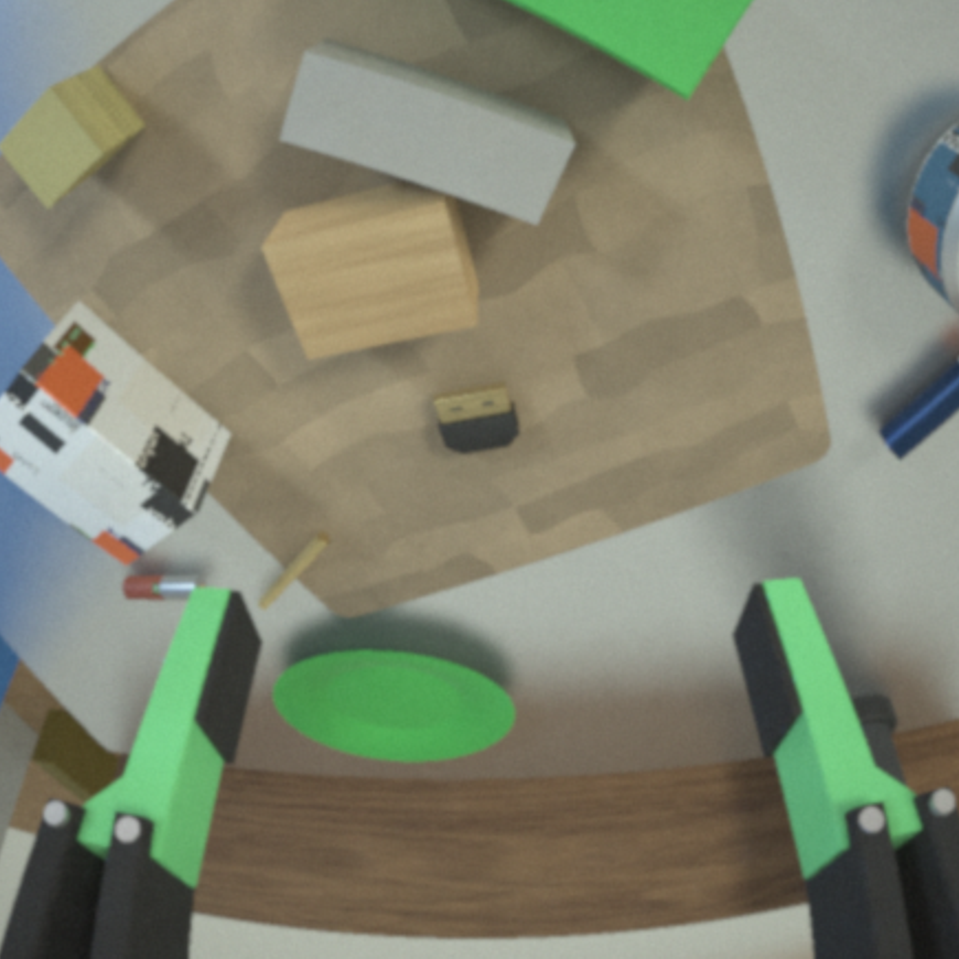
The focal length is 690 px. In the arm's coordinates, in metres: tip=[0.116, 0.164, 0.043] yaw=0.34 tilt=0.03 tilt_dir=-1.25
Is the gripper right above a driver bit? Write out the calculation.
Driver bit: at (294, 569)
Where the gripper would land: (492, 290)
Offset right in the picture ~ -0.103 m
Offset up in the picture ~ -0.152 m
Picture right, in the arm's axes = (cos(yaw), sin(yaw)) = (cos(0.34), sin(0.34)) = (0.943, 0.333)
Picture up, in the arm's axes = (-sin(yaw), cos(yaw)) = (-0.333, 0.943)
Move = offset right * picture right + offset up * picture up = -0.103 * (0.943, 0.333) + (-0.152) * (-0.333, 0.943) = (-0.047, -0.178) m
Goal = tip + move = (0.116, 0.164) + (-0.047, -0.178) = (0.069, -0.014) m
Length of the move = sqrt((-0.047)**2 + (-0.178)**2) = 0.184 m
Lined up (within 0.02 m)? 0.184 >= 0.02, so no
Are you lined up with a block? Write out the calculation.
Block: at (373, 267)
Where the gripper would land: (492, 290)
Offset right in the picture ~ -0.037 m
Offset up in the picture ~ 0.025 m
Picture right, in the arm's axes = (cos(yaw), sin(yaw)) = (cos(0.34), sin(0.34)) = (0.943, 0.333)
Picture up, in the arm's axes = (-sin(yaw), cos(yaw)) = (-0.333, 0.943)
Move = offset right * picture right + offset up * picture up = -0.037 * (0.943, 0.333) + 0.025 * (-0.333, 0.943) = (-0.043, 0.011) m
Goal = tip + move = (0.116, 0.164) + (-0.043, 0.011) = (0.073, 0.175) m
Length of the move = sqrt((-0.043)**2 + 0.011**2) = 0.044 m
Lined up (within 0.02 m)? 0.044 >= 0.02, so no
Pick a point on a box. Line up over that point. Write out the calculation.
Box: at (102, 439)
Where the gripper would land: (492, 290)
Offset right in the picture ~ -0.144 m
Offset up in the picture ~ -0.027 m
Picture right, in the arm's axes = (cos(yaw), sin(yaw)) = (cos(0.34), sin(0.34)) = (0.943, 0.333)
Picture up, in the arm's axes = (-sin(yaw), cos(yaw)) = (-0.333, 0.943)
Move = offset right * picture right + offset up * picture up = -0.144 * (0.943, 0.333) + (-0.027) * (-0.333, 0.943) = (-0.127, -0.073) m
Goal = tip + move = (0.116, 0.164) + (-0.127, -0.073) = (-0.011, 0.091) m
Length of the move = sqrt((-0.127)**2 + (-0.073)**2) = 0.146 m
Lined up to begin with (within 0.02 m)? 0.146 >= 0.02, so no
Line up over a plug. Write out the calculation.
Plug: at (477, 417)
Where the gripper would land: (492, 290)
Offset right in the picture ~ -0.006 m
Offset up in the picture ~ -0.053 m
Picture right, in the arm's axes = (cos(yaw), sin(yaw)) = (cos(0.34), sin(0.34)) = (0.943, 0.333)
Picture up, in the arm's axes = (-sin(yaw), cos(yaw)) = (-0.333, 0.943)
Move = offset right * picture right + offset up * picture up = -0.006 * (0.943, 0.333) + (-0.053) * (-0.333, 0.943) = (0.012, -0.052) m
Goal = tip + move = (0.116, 0.164) + (0.012, -0.052) = (0.128, 0.112) m
Length of the move = sqrt(0.012**2 + (-0.052)**2) = 0.053 m
Lined up to begin with (within 0.02 m)? 0.053 >= 0.02, so no
